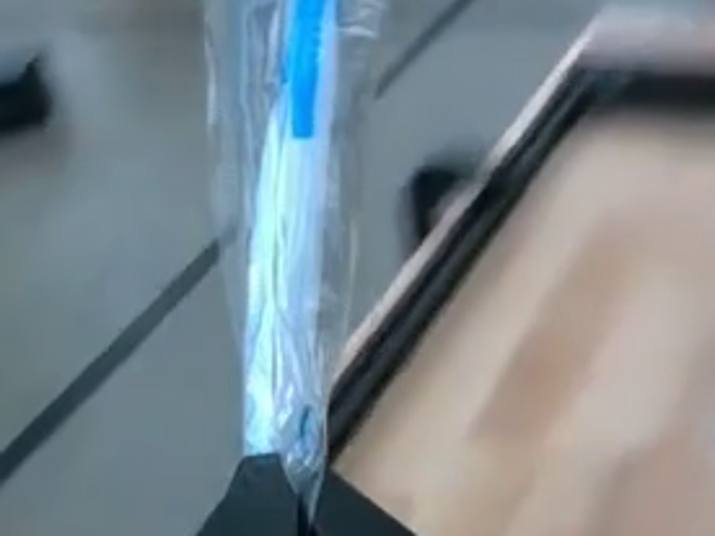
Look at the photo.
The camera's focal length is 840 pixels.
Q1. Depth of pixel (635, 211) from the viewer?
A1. Roughly 58.4 cm from the viewpoint.

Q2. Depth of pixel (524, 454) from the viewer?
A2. Roughly 43.6 cm from the viewpoint.

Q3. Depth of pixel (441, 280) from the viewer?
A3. Roughly 53.4 cm from the viewpoint.

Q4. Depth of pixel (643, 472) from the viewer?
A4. Roughly 41.6 cm from the viewpoint.

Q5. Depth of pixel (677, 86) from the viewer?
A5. Roughly 68.7 cm from the viewpoint.

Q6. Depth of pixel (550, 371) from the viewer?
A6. Roughly 47.9 cm from the viewpoint.

